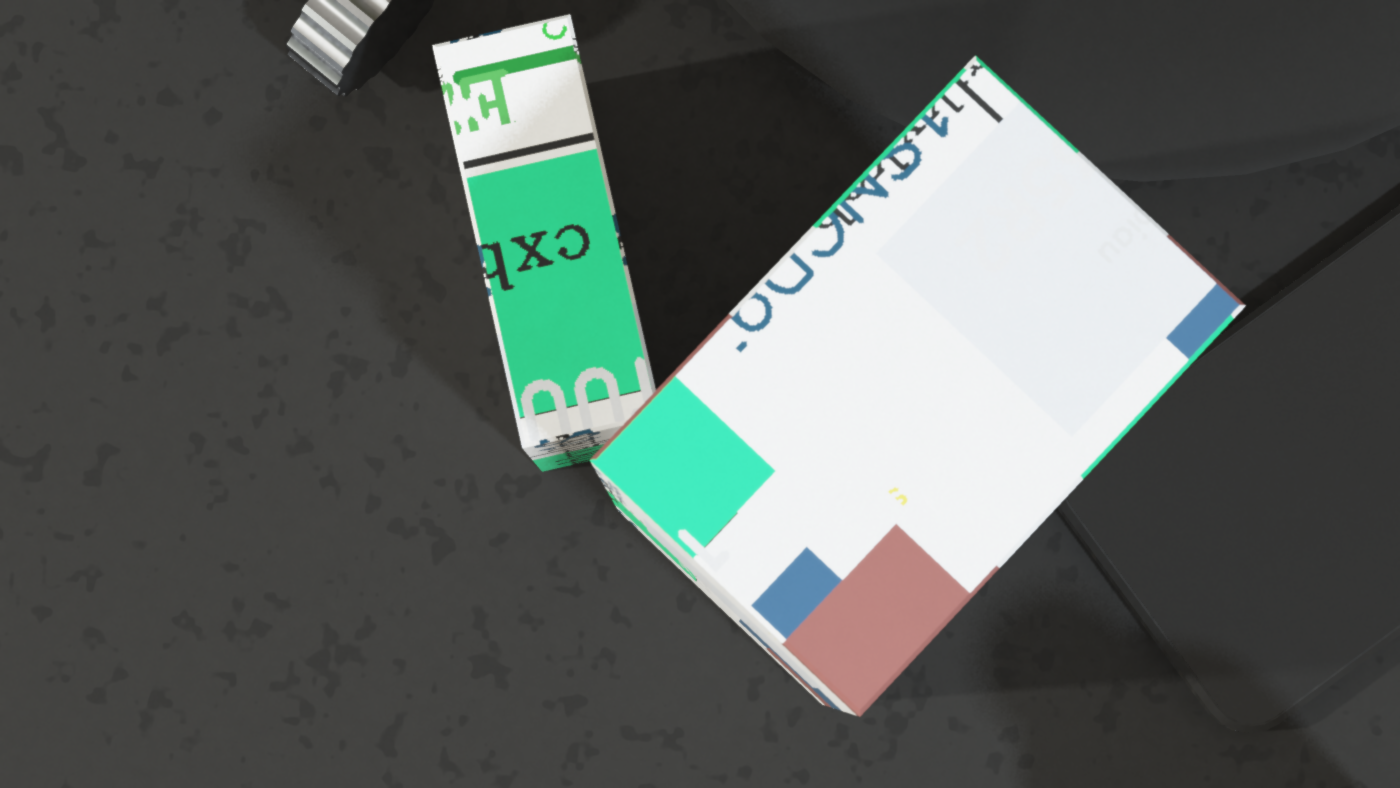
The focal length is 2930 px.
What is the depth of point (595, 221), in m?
0.586
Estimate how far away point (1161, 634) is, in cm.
64.1
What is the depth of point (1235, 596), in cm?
64.2
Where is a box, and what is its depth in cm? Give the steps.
Location: (912, 390)
Opposite edges: (777, 264), (1046, 516)
Apparent span = √((1046 − 777)² + (516 − 264)²) = 369 px
Actual span ≈ 6.2 cm
Depth = focal length × actual span / apparent span = 2930 × 6.2 / 369 = 49.2 cm
